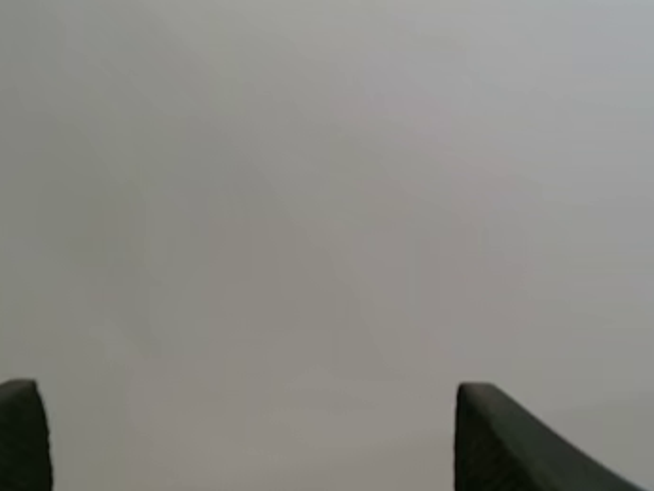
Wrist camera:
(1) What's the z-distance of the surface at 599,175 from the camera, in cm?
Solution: about 29.4 centimetres
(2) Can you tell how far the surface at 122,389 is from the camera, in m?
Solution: about 0.373 metres
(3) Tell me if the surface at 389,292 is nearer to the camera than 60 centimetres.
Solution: yep
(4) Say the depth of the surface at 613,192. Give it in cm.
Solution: about 29.6 centimetres
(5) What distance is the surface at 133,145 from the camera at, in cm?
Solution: about 32.4 centimetres
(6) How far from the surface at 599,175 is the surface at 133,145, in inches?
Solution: about 7.8 inches
